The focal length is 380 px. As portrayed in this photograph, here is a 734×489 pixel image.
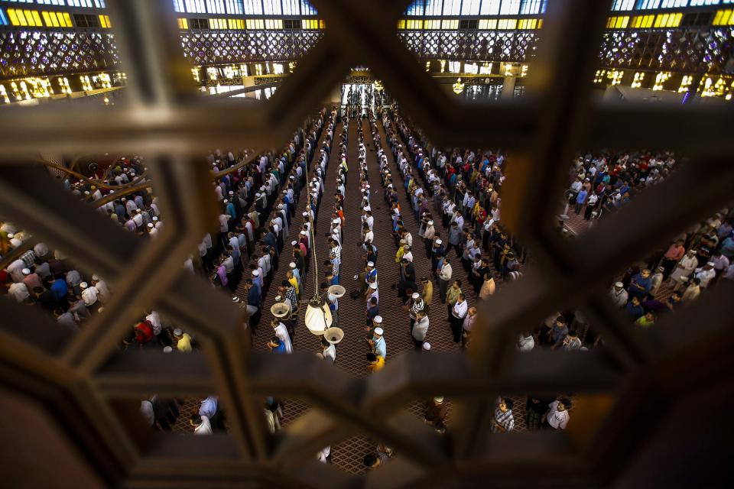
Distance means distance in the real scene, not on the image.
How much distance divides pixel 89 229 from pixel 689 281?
11.1 meters

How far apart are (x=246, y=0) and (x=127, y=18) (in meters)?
33.8

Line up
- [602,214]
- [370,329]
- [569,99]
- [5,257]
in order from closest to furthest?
[569,99]
[5,257]
[370,329]
[602,214]

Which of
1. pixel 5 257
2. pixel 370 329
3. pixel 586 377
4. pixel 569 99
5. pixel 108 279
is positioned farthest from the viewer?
pixel 370 329

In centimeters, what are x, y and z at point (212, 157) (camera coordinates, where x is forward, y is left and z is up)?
(1623, 663, 374)

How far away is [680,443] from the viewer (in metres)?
1.17

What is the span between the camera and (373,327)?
700 centimetres

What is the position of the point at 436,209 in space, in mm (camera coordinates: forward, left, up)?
(14000, -2570, 1292)

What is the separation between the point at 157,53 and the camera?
0.65 m

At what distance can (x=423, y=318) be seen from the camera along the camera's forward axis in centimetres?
695

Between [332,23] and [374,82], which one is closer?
[332,23]

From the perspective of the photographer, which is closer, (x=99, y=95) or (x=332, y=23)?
(x=332, y=23)

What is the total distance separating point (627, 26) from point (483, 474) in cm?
2895

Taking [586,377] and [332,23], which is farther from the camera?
[586,377]

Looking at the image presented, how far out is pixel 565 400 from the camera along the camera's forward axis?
557cm

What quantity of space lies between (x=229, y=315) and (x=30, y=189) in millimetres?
521

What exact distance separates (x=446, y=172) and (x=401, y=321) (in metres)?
9.18

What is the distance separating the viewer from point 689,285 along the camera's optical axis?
8141 mm

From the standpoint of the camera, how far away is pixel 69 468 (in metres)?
1.20

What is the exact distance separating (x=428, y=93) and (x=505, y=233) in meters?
10.1

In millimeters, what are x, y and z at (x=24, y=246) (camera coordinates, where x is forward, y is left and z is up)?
(2264, 2059, -11)

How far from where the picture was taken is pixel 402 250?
31.4 feet

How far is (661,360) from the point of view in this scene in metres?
1.01
